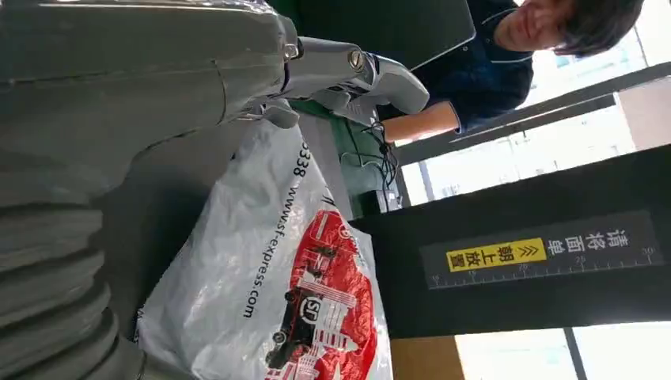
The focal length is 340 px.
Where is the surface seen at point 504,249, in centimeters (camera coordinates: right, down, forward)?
(17.7, 6.3, 36.5)

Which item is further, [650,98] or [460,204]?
[650,98]

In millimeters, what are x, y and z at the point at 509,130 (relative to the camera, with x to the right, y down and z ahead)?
(1600, -585, 3203)

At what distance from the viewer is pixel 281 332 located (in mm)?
193

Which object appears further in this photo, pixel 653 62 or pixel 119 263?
pixel 653 62

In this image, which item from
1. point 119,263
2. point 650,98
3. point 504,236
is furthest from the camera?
point 650,98

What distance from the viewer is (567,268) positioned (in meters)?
0.340

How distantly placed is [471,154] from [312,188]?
342.8cm

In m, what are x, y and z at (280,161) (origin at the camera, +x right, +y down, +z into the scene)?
(-0.038, -0.019, 0.212)

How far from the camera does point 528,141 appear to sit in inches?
123.30

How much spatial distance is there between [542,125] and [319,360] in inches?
137.87

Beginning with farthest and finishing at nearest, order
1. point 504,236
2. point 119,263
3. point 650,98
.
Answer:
1. point 650,98
2. point 504,236
3. point 119,263

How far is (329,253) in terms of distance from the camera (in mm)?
212

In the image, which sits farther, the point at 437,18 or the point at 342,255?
the point at 437,18

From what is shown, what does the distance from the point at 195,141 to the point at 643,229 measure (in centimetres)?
40.7

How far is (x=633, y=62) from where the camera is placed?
283.2 cm

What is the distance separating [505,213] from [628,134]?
10.964 ft

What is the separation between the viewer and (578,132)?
2957mm

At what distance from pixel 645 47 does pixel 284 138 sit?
3.845 metres

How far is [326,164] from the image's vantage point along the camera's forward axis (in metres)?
0.477

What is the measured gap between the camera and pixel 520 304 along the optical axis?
14.14 inches

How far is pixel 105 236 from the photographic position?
184mm

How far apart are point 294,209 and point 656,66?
3804mm
